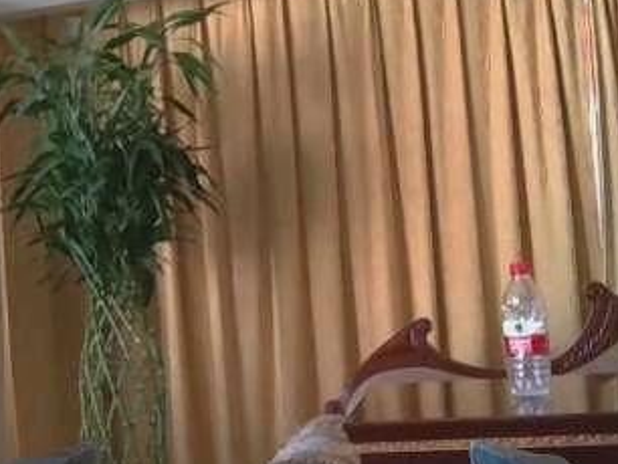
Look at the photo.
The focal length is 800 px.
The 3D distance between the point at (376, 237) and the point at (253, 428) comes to 93 centimetres.
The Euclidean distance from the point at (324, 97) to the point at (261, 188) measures 45 centimetres.
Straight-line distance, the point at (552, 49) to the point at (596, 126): 34 centimetres.
